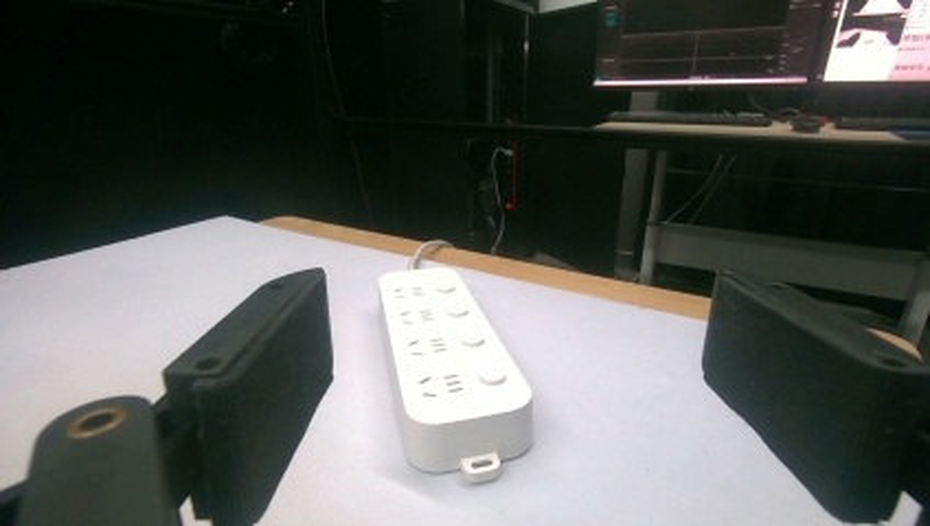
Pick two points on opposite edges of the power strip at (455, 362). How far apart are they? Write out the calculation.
Physical span ~ 7.4 cm
Edge pixels: (391, 372), (508, 354)
Apparent span = sqrt((508 - 391)**2 + (372 - 354)**2) = 118 px
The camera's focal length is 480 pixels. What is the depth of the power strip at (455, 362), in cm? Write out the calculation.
Distance = focal length * physical span / apparent span = 480 * 7.4 / 118 = 30.1 cm
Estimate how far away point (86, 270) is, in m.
0.496
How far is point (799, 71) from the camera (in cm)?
135.1
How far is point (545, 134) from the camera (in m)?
1.191
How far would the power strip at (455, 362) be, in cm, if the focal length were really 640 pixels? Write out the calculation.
Distance = focal length * physical span / apparent span = 640 * 7.4 / 118 = 40.1 cm
